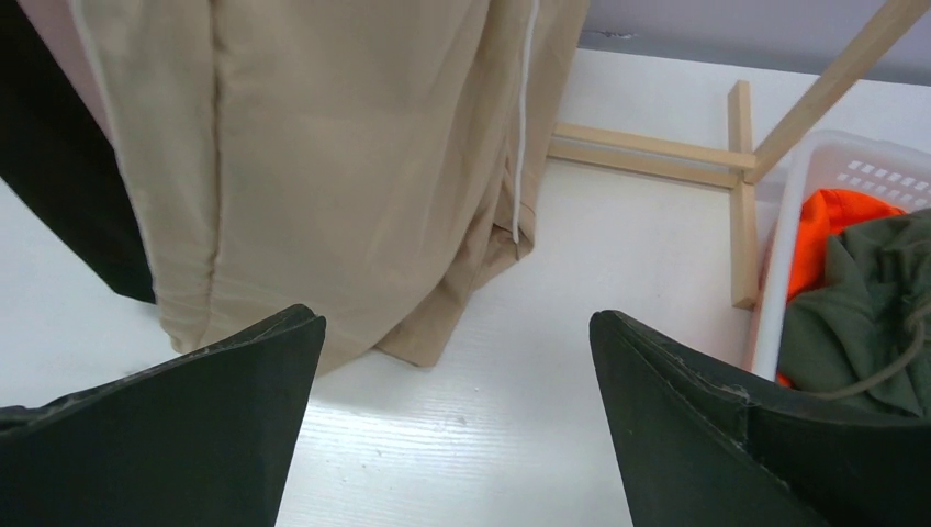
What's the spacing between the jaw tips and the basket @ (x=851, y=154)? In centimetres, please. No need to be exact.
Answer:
Close to 41 cm.
